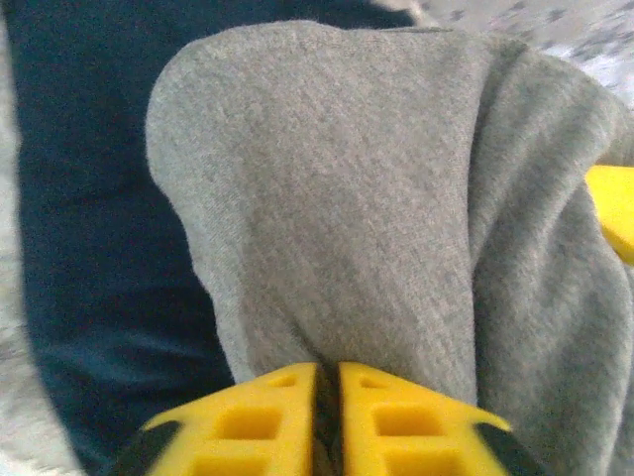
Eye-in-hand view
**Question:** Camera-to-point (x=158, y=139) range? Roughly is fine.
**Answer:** Roughly 11 cm.

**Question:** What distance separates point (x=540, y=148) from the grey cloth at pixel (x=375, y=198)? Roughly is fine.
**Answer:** About 6 cm apart.

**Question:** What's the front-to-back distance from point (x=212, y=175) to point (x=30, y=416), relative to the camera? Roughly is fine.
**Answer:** Point (x=30, y=416) sits 6 cm further back.

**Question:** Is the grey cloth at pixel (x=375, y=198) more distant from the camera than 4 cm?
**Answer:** Yes

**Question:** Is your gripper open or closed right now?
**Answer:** almost fully closed

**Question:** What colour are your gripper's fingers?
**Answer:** yellow

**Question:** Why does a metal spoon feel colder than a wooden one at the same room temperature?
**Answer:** Metal conducts heat away from your hand faster than wood does.

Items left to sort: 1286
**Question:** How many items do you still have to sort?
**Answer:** There are 1286 items left to sort.

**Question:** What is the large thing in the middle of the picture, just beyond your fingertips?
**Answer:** a grey piece of fabric

